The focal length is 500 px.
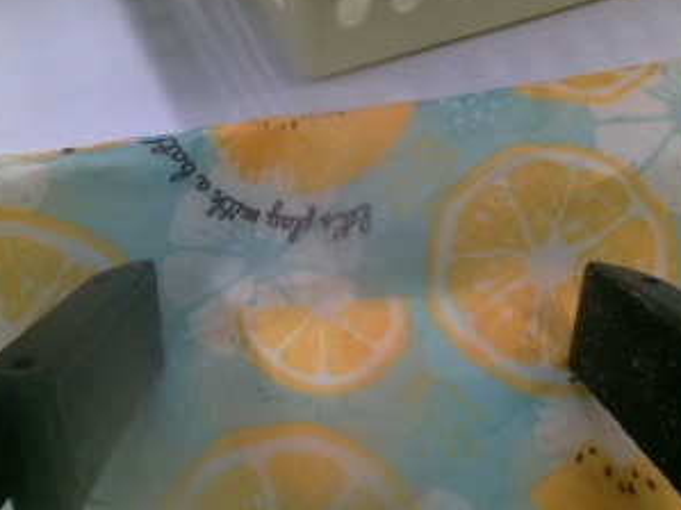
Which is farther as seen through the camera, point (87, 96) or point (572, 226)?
point (87, 96)

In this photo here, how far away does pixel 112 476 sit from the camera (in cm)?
7.7

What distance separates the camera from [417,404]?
8.4 cm

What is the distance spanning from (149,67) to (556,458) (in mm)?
139

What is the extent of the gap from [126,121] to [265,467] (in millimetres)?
99

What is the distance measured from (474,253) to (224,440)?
0.183 feet

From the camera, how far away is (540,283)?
3.70 inches

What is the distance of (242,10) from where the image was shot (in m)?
0.15

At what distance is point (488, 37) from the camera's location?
14.7 cm

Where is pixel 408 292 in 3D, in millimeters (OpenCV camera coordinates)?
(13, 7, 92)

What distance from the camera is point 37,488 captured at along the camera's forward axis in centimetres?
5.9

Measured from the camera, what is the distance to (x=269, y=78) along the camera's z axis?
139 mm

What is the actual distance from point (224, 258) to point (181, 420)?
0.03 m

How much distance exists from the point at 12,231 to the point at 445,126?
0.08m

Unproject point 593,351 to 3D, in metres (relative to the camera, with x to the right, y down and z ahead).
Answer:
(0.042, 0.016, 0.084)

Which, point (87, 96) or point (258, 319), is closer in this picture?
point (258, 319)

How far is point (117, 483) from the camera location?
0.252 ft

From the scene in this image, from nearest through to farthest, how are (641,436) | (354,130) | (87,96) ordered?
(641,436)
(354,130)
(87,96)

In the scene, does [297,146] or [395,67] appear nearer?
[297,146]

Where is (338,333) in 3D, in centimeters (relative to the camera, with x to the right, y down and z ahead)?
(0.0, 1.4, 8.9)

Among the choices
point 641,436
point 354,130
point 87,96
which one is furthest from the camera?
point 87,96

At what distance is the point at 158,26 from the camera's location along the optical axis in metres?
0.15

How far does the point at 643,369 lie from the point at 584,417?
15 mm
